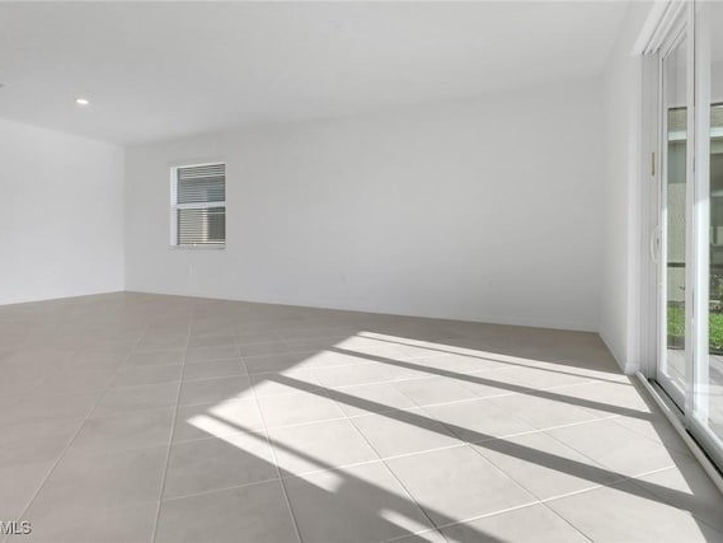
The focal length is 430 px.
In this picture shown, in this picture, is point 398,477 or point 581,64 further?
point 581,64

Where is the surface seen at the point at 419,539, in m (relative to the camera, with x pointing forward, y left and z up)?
(1.30, -0.17, -0.80)

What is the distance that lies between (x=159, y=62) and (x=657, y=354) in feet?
15.2

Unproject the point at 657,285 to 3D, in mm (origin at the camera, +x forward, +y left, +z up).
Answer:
(2794, -1871, -88)

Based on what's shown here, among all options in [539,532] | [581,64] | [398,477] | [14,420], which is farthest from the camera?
[581,64]

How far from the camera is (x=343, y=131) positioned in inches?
225

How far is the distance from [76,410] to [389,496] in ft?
5.89

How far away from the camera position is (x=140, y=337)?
402 centimetres

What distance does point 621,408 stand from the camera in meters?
2.34

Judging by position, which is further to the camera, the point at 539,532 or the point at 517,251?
the point at 517,251

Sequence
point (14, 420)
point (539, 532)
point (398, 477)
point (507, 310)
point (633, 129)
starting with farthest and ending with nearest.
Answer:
point (507, 310)
point (633, 129)
point (14, 420)
point (398, 477)
point (539, 532)

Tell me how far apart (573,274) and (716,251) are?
279cm

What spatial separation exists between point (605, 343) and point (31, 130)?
25.1 feet

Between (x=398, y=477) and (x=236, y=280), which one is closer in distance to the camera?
(x=398, y=477)

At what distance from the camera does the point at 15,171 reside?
5.90 metres

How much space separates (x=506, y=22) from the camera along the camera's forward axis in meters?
3.34

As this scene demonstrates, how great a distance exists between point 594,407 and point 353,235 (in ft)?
12.4

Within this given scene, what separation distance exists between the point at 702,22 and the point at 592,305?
2.97 meters

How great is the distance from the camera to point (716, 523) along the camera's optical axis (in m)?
1.40

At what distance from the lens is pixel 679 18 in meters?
2.37

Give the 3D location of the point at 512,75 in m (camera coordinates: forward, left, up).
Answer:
(4.38, -1.51, 1.96)

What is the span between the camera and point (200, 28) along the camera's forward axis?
3.35 m

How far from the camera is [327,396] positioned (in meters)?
2.53
